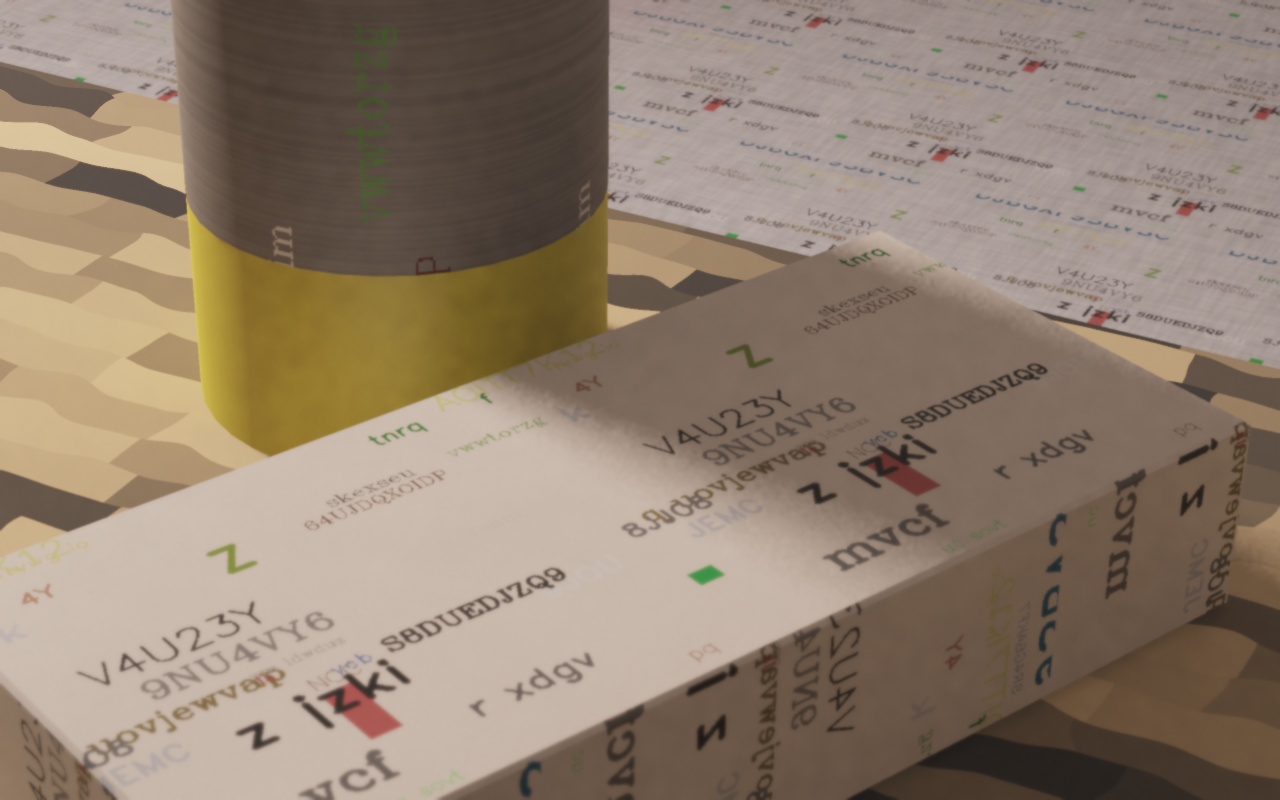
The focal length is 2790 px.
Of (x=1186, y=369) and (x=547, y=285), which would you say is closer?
(x=547, y=285)

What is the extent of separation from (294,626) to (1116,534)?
0.423ft

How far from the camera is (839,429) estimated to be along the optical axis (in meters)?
0.44

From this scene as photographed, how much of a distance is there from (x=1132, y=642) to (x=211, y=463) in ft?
0.54

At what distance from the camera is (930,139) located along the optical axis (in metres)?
2.18

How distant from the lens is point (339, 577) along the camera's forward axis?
402mm

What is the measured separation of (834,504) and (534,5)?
101mm

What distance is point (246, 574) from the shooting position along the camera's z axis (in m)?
0.40

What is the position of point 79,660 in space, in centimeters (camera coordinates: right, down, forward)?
(-7.7, 3.6, 38.3)

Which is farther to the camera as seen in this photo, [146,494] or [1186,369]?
[1186,369]

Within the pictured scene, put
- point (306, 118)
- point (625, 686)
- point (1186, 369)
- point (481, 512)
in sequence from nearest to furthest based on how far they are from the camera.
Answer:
point (625, 686), point (481, 512), point (306, 118), point (1186, 369)

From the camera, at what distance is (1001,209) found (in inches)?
81.76

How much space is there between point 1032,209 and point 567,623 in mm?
1721

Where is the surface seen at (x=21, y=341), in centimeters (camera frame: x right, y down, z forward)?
(-11.8, -1.1, 53.4)

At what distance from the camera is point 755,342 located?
463 millimetres

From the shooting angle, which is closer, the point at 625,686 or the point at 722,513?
the point at 625,686

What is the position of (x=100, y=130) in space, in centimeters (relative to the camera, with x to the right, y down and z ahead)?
(-11.9, -6.0, 61.8)

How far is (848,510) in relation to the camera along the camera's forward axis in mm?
419

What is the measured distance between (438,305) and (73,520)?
0.239 ft

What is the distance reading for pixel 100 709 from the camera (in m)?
0.37

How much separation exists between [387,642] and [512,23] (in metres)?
0.12

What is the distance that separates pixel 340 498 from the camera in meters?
0.42

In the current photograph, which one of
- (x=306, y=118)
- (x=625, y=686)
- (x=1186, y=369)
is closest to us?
(x=625, y=686)
